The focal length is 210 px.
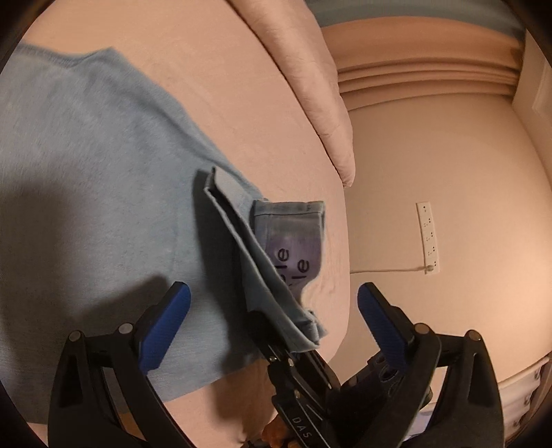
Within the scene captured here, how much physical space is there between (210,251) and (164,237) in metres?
0.042

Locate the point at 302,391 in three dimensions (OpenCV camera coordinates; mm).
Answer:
(22, 137, 138)

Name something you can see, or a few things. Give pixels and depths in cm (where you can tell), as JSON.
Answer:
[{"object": "pink bed sheet", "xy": [224, 85]}, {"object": "hem", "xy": [262, 262], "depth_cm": 15.3}, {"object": "white socket strip", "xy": [427, 237]}]

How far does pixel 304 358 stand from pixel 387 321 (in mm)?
121

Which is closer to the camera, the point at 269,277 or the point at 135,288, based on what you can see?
the point at 135,288

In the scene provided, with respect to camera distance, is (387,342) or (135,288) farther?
(135,288)

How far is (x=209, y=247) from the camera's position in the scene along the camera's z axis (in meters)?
0.162

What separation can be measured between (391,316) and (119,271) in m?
0.141

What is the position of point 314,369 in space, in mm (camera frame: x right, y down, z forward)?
(34, 126, 156)

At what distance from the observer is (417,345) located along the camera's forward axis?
56mm

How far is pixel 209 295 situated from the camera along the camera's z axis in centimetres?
15.5

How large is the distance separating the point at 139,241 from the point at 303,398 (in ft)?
0.575

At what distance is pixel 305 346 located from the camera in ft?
0.460

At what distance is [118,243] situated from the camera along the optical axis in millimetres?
99

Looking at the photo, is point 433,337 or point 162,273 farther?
point 162,273

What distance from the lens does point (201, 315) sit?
0.145 meters

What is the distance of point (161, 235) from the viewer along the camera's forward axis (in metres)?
0.128

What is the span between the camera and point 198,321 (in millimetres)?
141
